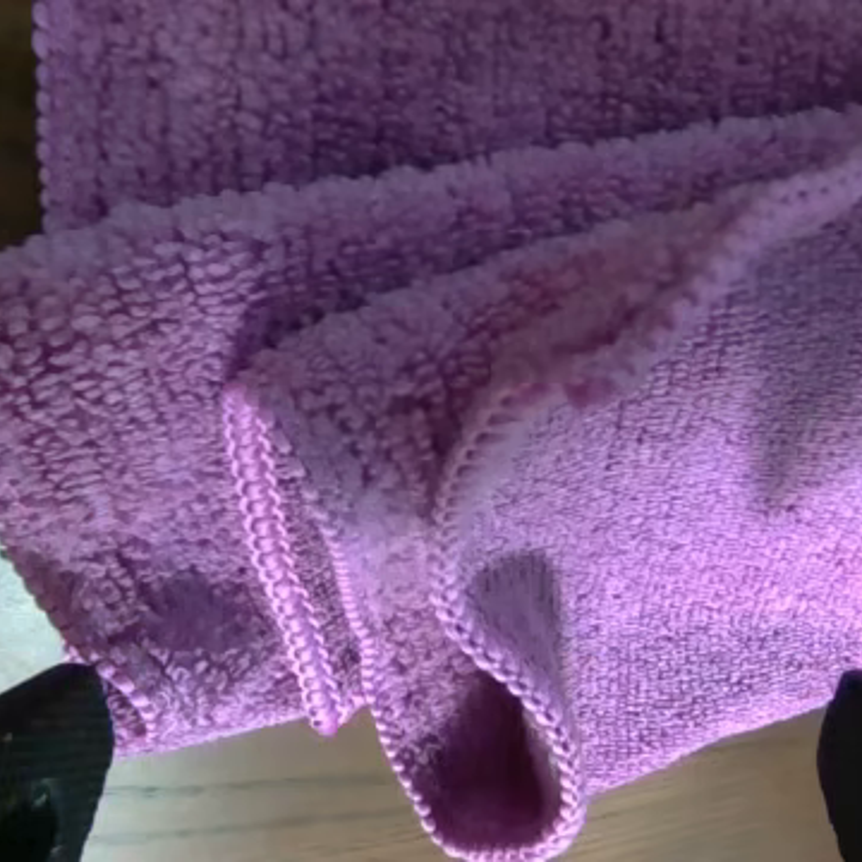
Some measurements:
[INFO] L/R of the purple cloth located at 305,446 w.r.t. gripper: left
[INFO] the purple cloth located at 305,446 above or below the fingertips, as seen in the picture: above
